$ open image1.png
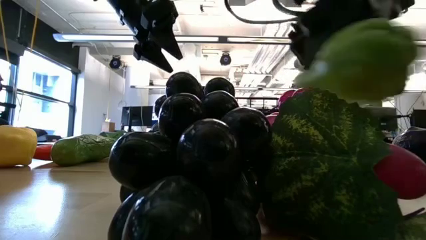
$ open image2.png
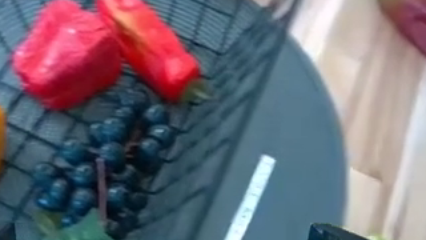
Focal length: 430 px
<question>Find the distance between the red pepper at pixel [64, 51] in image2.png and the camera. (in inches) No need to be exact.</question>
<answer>12 inches</answer>
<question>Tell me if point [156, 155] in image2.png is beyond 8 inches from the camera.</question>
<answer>yes</answer>
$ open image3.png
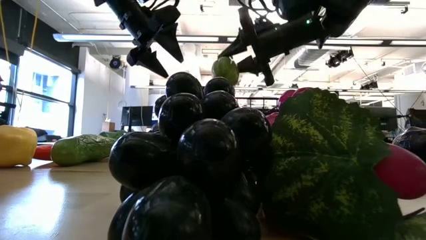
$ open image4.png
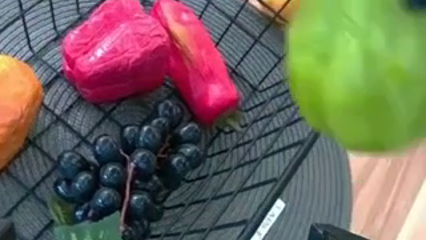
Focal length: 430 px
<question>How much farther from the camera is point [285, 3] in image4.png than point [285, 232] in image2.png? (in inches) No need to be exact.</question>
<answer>4 inches</answer>
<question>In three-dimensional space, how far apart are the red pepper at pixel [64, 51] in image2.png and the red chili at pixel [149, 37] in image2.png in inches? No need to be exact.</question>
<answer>3 inches</answer>
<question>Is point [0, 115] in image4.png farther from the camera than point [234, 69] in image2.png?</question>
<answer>no</answer>
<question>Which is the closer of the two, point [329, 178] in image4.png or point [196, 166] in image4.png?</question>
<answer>point [196, 166] in image4.png</answer>
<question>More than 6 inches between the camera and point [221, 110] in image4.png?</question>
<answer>yes</answer>
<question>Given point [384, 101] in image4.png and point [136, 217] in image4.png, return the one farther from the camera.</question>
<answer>point [136, 217] in image4.png</answer>
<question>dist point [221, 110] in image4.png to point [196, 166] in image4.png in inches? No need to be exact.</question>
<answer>2 inches</answer>
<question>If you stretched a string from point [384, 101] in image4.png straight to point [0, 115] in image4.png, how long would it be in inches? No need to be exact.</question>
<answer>8 inches</answer>
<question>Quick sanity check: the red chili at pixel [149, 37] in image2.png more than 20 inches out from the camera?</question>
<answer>no</answer>
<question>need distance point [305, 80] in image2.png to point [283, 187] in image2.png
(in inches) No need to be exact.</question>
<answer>4 inches</answer>
